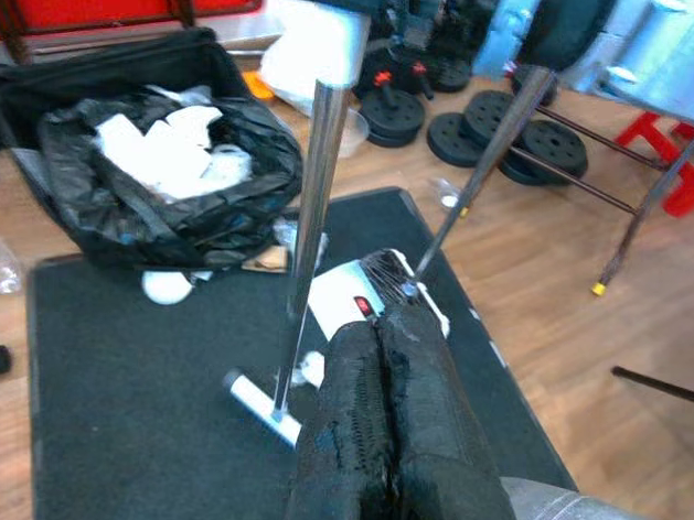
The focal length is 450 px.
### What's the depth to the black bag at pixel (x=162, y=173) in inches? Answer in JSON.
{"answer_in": 34.6}

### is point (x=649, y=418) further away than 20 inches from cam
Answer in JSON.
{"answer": true}

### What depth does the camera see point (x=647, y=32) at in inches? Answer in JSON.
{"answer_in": 6.8}

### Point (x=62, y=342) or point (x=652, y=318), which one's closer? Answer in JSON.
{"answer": "point (x=62, y=342)"}

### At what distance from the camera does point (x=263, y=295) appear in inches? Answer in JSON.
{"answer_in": 36.9}

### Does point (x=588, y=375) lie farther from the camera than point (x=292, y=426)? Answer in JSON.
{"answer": true}

